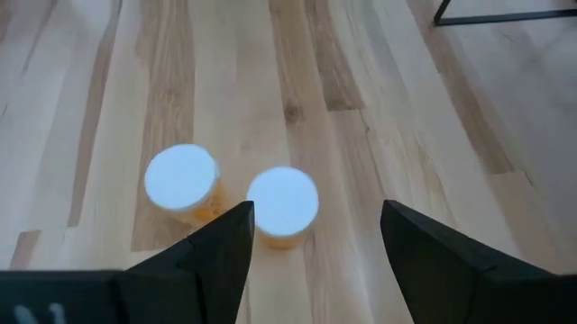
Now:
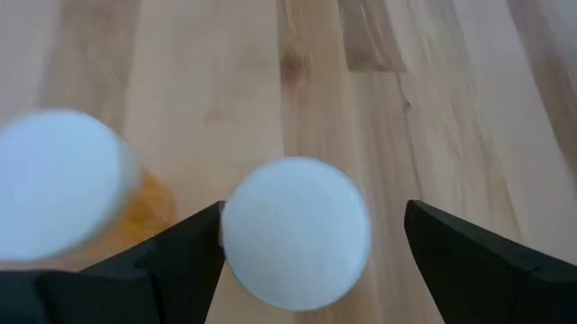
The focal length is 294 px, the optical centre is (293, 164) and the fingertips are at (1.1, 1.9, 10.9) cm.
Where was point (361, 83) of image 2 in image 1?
[337, 118]
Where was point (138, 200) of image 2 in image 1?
[215, 193]
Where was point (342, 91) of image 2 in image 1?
[324, 125]
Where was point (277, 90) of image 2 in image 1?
[283, 129]
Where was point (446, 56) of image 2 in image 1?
[392, 95]
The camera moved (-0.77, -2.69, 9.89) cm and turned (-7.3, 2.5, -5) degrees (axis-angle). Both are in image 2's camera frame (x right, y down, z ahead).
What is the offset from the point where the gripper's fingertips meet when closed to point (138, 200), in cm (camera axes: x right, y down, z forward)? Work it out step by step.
Same point in image 1: (215, 193)
Lens distortion: small
With the camera's turn undone = (215, 193) rotated by (7.3, -2.5, 5) degrees = (201, 148)
Shift in x = 201 - 138 = 63 px
Pixels from centre = 201 - 293 = -92 px
Depth = (focal length * move right - pixels from centre * move ahead) / shift = (294 * (-0.77) - (-92) * 9.89) / 63 = (-226.38 - (-909.88)) / 63 = 683.5 / 63 = 10.8 cm
Right of the camera = (x - centre x) * depth / focal length = (138 - 293) * 10.8 / 294 = -5.7 cm
Down from the camera = (y - centre y) * depth / focal length = (200 - 164) * 10.8 / 294 = 1.3 cm
From the fingertips = (right, down, depth) - fingertips = (-5.7, 1.3, 10.8) - (1.1, 1.9, 10.9) = (-6.8, -0.6, -0.1) cm
Between the fingers? no
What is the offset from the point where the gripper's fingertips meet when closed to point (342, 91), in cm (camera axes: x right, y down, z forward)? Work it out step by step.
Same point in image 1: (324, 125)
Lens distortion: small
With the camera's turn undone = (324, 125) rotated by (7.3, -2.5, 5) degrees = (317, 89)
Shift in x = 317 - 342 = -25 px
Pixels from centre = 317 - 293 = 24 px
Depth = (focal length * move right - pixels from centre * move ahead) / shift = (294 * (-0.77) - 24 * 9.89) / (-25) = (-226.38 - 237.36) / (-25) = -463.74 / (-25) = 18.5 cm
Right of the camera = (x - centre x) * depth / focal length = (342 - 293) * 18.5 / 294 = 3.1 cm
Down from the camera = (y - centre y) * depth / focal length = (91 - 164) * 18.5 / 294 = -4.6 cm
From the fingertips = (right, down, depth) - fingertips = (3.1, -4.6, 18.5) - (1.1, 1.9, 10.9) = (2.0, -6.5, 7.6) cm
Between the fingers? no
